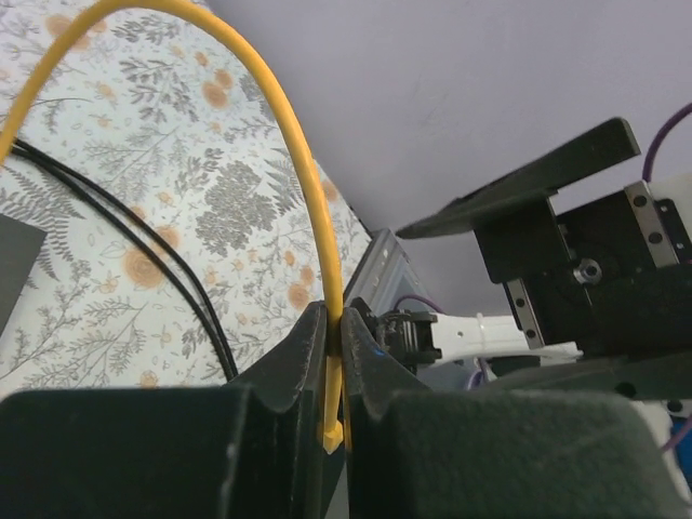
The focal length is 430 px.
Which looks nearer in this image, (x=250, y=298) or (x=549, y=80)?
(x=250, y=298)

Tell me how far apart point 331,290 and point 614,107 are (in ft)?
1.998

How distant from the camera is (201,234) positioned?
505mm

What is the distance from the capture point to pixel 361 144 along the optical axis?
72.6cm

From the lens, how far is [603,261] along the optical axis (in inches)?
9.13

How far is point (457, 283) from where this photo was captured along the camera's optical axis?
85.6cm

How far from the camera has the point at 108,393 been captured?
0.034 meters

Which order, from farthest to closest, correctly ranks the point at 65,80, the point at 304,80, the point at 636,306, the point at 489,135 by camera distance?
the point at 304,80
the point at 489,135
the point at 65,80
the point at 636,306

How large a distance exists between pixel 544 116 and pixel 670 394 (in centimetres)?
51.1

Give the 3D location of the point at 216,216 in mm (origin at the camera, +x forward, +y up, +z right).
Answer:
(530, 58, -151)

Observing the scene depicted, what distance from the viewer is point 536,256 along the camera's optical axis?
0.246 meters

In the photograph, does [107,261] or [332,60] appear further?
[332,60]

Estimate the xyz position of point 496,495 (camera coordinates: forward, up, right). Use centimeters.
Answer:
(2.9, -1.6, 1.1)

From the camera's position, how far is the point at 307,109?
719mm

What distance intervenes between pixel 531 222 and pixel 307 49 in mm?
540

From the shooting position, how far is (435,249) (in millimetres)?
829

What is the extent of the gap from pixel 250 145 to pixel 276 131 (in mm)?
73
